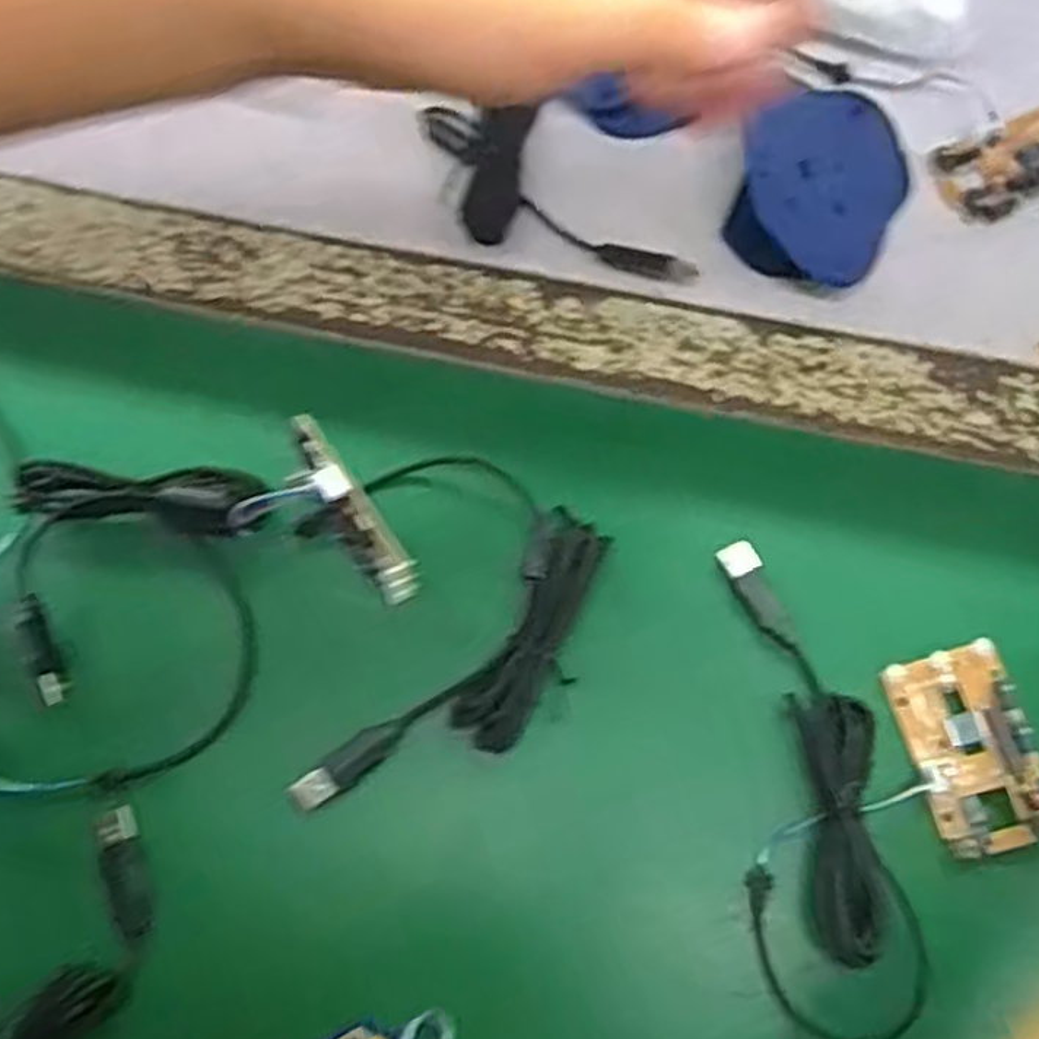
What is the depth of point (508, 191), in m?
0.450
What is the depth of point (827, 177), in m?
0.437
